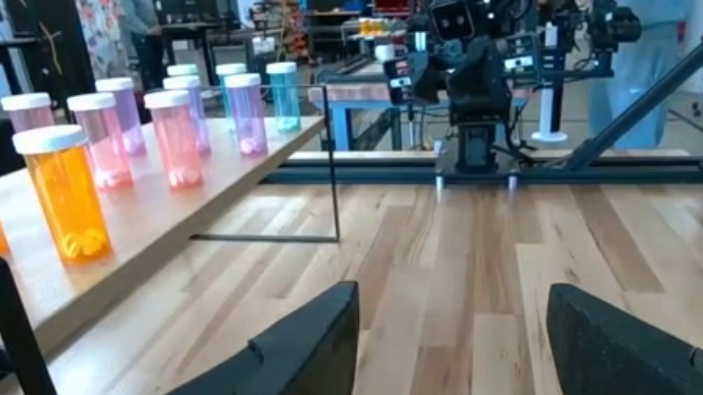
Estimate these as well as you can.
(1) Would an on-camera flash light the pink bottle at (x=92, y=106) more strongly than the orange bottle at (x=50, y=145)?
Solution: No.
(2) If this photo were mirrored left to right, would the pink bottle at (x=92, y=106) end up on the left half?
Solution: No.
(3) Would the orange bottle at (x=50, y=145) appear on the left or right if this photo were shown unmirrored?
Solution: Left.
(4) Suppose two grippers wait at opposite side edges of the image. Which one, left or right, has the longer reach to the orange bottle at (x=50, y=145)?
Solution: Right.
